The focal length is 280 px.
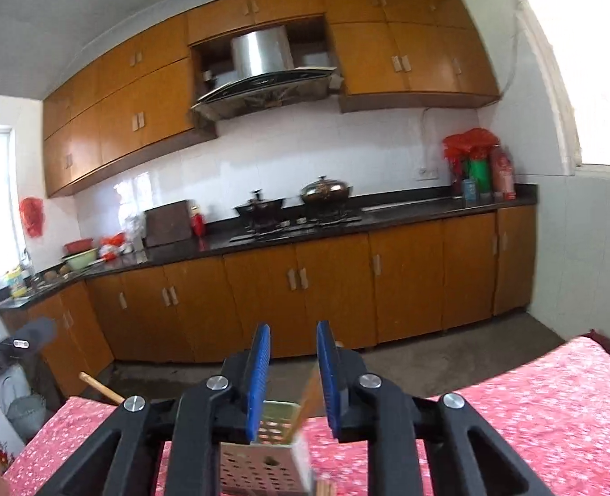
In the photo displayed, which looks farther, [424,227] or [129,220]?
[129,220]

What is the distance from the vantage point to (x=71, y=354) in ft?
3.836

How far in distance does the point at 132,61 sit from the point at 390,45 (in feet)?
5.582

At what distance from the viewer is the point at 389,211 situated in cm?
151.0

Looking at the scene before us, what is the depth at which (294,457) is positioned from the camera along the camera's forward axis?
0.206 metres

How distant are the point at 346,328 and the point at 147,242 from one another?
1558 mm

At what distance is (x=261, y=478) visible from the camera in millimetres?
227

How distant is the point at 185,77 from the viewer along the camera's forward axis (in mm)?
1342

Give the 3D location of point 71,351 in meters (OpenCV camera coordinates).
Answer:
(-1.473, 0.638, 1.180)

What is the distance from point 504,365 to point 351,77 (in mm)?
1753

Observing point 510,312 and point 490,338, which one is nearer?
point 490,338

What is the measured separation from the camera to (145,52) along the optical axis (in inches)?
50.87

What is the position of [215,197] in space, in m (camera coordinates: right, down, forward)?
(-0.625, -0.362, 1.855)

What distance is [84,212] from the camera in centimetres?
193.6

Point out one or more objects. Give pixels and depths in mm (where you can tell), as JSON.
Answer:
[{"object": "holder", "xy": [267, 469], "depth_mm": 218}, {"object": "chopstick", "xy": [311, 400]}]

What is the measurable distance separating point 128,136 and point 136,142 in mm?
92

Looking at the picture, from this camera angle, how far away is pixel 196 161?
1813 millimetres

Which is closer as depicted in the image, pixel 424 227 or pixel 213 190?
pixel 424 227
